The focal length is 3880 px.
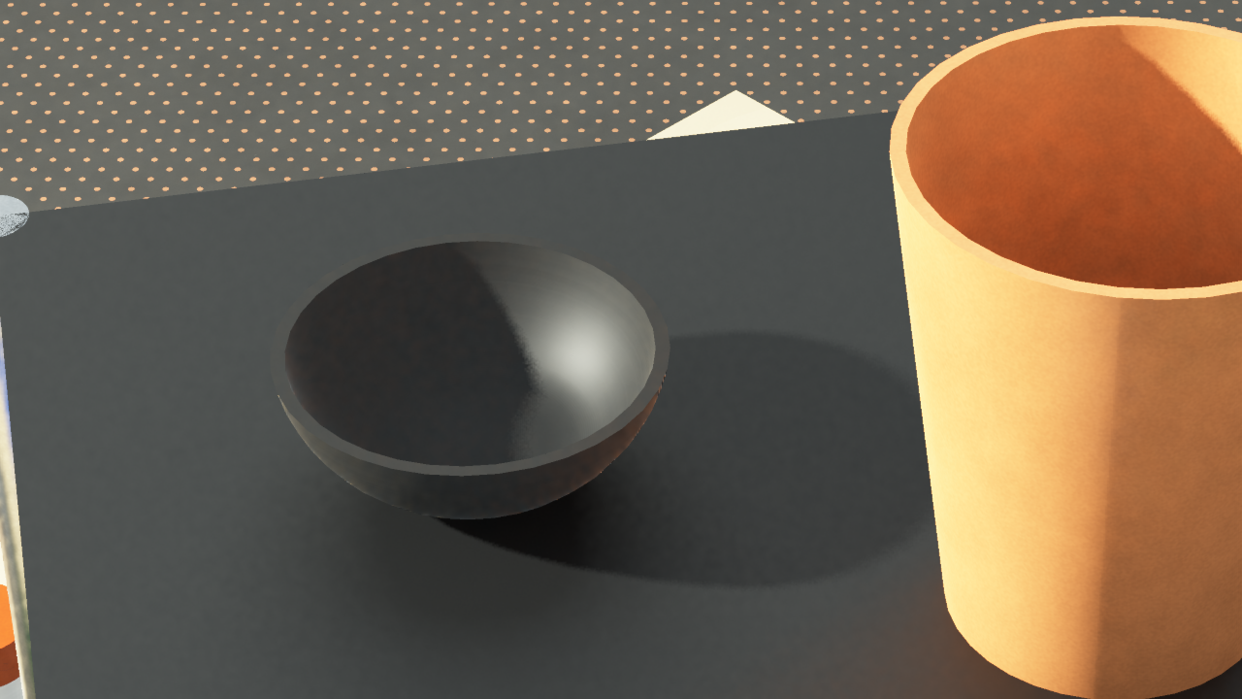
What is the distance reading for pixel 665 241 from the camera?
34.24 inches

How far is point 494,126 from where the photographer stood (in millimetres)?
2729

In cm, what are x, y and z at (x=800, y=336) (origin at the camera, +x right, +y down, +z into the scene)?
(3.9, -0.3, 84.1)

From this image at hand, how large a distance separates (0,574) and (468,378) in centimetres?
49.2

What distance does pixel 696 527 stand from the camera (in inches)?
31.11

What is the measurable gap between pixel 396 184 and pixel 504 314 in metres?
0.074

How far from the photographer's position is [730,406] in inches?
32.35

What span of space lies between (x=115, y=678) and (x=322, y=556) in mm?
52

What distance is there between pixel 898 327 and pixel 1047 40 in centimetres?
11.7

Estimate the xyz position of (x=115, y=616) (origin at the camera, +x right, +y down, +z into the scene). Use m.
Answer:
(-0.100, 0.053, 0.771)

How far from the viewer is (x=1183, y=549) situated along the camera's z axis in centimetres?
71.8

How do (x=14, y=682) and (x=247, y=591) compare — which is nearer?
(x=247, y=591)

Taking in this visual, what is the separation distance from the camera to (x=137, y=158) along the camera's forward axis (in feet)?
8.874

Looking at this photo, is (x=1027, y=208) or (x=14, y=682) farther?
(x=14, y=682)

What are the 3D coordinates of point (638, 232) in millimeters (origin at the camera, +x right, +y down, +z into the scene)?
(4, -26, 872)

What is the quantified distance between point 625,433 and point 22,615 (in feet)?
0.752

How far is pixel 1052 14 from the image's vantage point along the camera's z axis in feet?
9.298

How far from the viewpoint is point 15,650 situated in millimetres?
1041

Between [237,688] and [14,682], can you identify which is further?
[14,682]

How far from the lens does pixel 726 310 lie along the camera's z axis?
0.849 metres

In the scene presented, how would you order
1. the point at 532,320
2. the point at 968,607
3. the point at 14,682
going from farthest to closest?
the point at 14,682 → the point at 532,320 → the point at 968,607

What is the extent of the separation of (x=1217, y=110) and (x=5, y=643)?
1.389 ft

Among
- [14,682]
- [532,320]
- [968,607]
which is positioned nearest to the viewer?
[968,607]
